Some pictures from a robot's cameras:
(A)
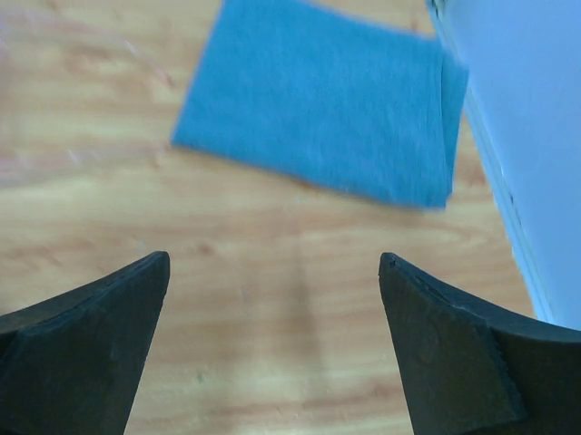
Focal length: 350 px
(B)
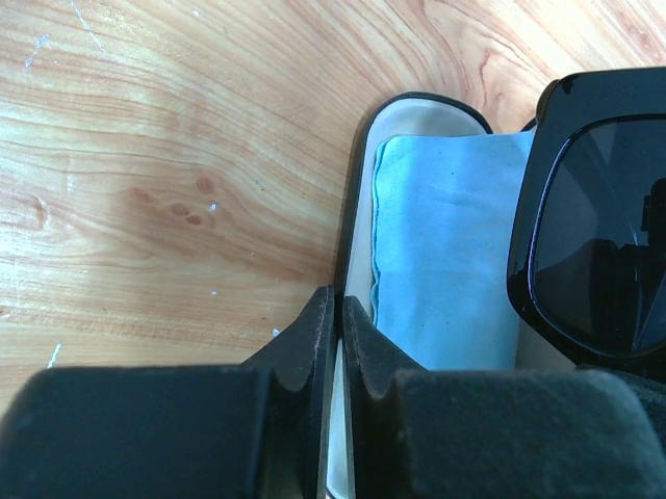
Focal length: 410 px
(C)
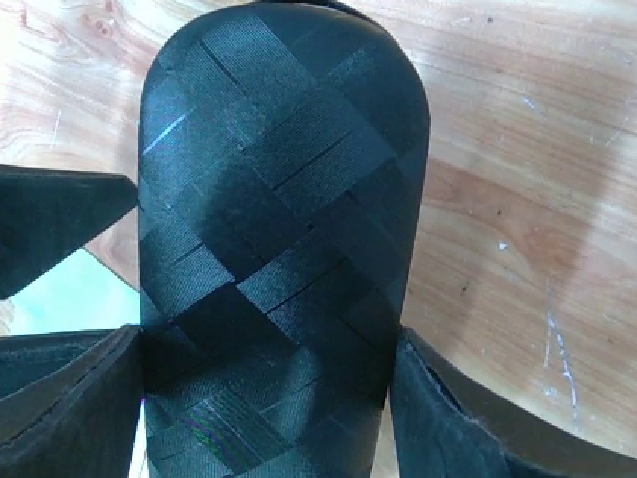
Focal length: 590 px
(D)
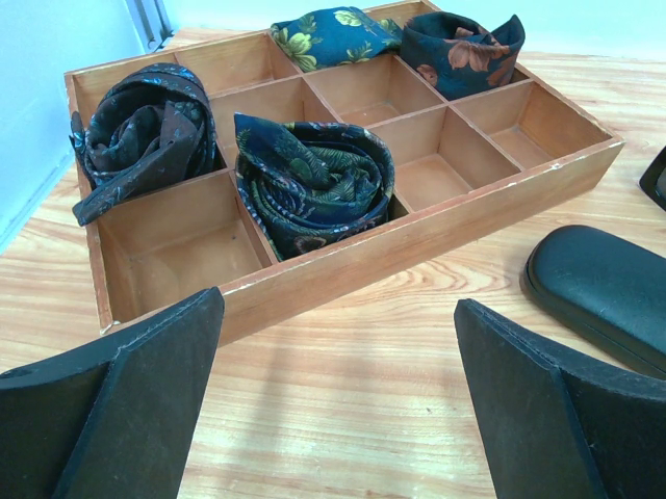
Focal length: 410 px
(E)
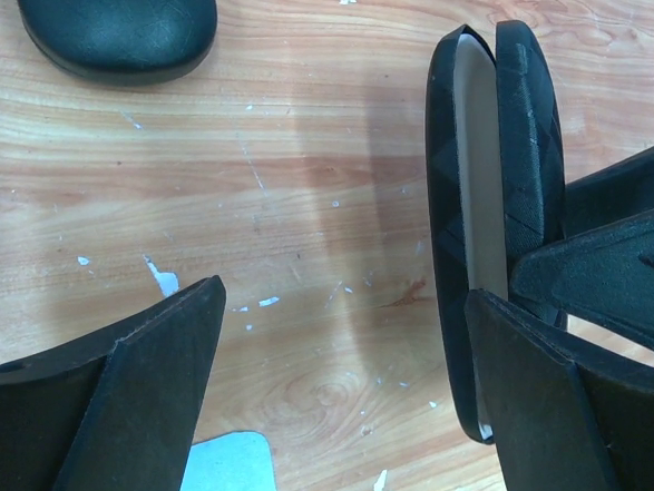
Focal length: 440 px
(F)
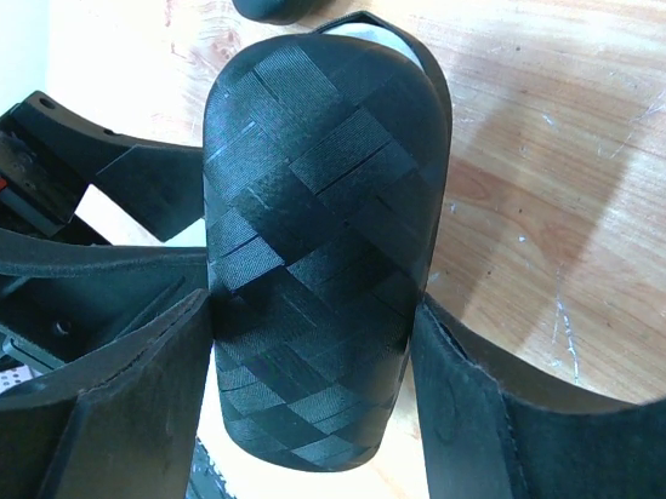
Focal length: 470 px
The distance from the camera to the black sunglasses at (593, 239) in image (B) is 9.7 centimeters.
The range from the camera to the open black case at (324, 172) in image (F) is 11.2 centimeters.
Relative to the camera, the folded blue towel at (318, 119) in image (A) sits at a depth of 30.5 centimeters.
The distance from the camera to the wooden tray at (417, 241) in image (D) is 25.0 centimeters.
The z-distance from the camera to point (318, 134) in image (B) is 14.4 centimeters.
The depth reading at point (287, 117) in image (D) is 34.2 centimeters.
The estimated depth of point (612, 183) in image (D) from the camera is 32.2 centimeters.
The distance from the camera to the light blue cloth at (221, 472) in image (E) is 17.0 centimeters.
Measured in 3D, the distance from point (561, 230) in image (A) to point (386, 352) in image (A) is 19.8 centimeters.
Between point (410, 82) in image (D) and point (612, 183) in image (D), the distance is 18.1 centimeters.
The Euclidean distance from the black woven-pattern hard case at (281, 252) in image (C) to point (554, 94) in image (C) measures 9.4 centimeters.
